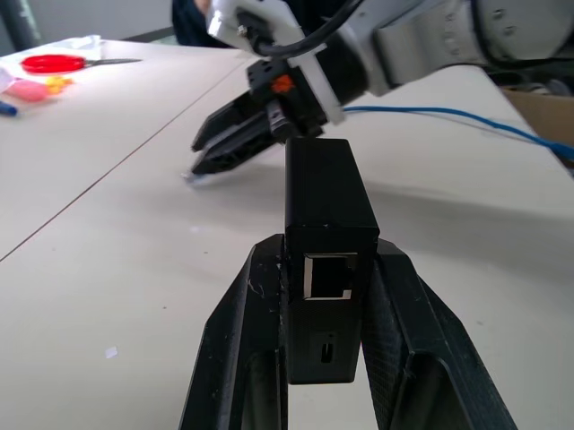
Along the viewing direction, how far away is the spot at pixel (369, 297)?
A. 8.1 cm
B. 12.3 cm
A.

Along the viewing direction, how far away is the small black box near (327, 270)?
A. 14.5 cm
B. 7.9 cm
B.

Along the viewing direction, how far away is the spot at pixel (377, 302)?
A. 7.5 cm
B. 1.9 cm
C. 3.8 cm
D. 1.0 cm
A.

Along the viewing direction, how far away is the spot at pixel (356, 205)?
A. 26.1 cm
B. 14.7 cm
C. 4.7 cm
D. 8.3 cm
D.

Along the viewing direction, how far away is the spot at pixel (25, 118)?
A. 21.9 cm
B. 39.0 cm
B.

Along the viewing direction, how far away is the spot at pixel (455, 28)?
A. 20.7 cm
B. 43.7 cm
A.

